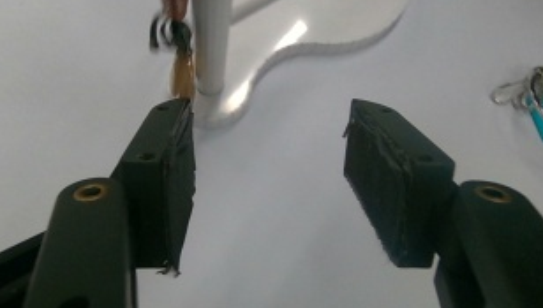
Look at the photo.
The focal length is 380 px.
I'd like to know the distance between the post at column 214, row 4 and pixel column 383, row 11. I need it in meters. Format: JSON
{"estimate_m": 0.176}

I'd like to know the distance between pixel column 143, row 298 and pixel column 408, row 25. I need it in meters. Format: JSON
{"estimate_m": 0.283}

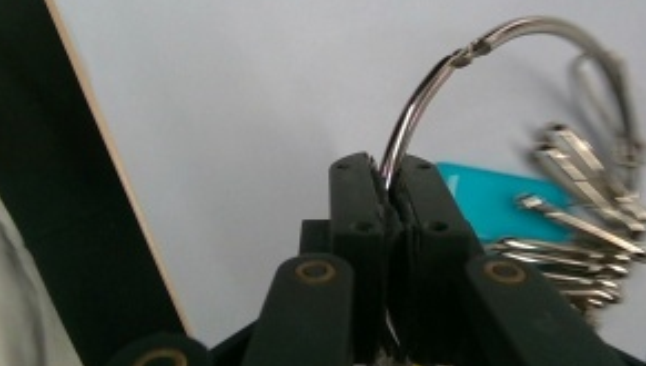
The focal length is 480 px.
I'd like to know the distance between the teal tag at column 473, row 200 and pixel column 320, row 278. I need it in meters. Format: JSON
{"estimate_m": 0.087}

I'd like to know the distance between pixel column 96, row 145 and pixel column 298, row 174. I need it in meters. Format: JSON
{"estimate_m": 0.163}

